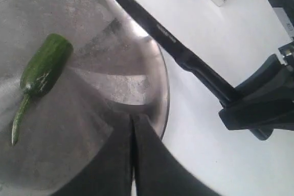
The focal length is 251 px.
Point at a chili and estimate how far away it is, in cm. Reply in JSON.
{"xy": [42, 70], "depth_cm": 20.8}
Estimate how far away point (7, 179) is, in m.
0.192
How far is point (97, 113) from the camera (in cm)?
25.3
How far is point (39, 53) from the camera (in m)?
0.217
